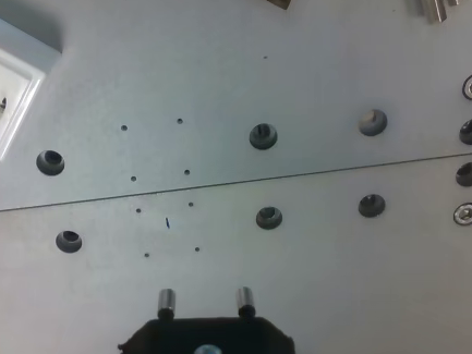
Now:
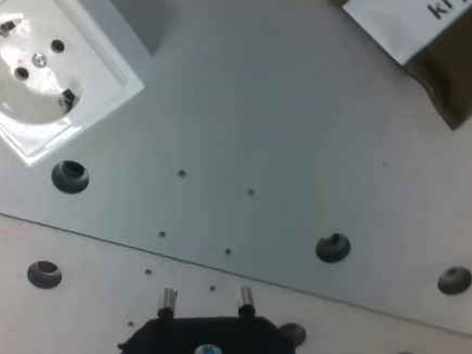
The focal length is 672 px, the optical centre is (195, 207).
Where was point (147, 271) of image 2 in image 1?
[137, 210]
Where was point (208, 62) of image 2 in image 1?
[100, 39]
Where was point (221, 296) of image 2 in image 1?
[199, 208]
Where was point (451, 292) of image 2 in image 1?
[375, 133]
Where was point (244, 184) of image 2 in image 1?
[171, 116]
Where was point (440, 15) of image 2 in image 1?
out of view
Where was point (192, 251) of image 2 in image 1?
[161, 181]
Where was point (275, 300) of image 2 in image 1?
[241, 194]
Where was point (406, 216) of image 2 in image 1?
[304, 88]
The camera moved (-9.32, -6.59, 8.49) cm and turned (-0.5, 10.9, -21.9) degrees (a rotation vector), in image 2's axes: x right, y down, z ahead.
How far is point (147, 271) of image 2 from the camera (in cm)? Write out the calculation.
In image 1: (137, 210)
Lens distortion: small
With the camera's turn undone = (137, 210) rotated by (0.5, -10.9, 21.9) degrees = (12, 157)
Shift in x = 12 − 147 = -135 px
Pixels from centre = 12 − 195 = -183 px
Depth = (focal length × move right − pixels from centre × move ahead) / shift = (672 × (-9.32) − (-183) × 8.49) / (-135) = (-6263.04 − (-1553.67)) / (-135) = -4709.37 / (-135) = 34.9 cm
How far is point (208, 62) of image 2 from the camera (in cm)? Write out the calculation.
In image 1: (100, 39)
Lens distortion: small
With the camera's turn undone = (100, 39) rotated by (0.5, -10.9, 21.9) degrees = (42, -22)
Shift in x = 42 − 208 = -166 px
Pixels from centre = 42 − 195 = -153 px
Depth = (focal length × move right − pixels from centre × move ahead) / shift = (672 × (-9.32) − (-153) × 8.49) / (-166) = (-6263.04 − (-1298.97)) / (-166) = -4964.07 / (-166) = 29.9 cm
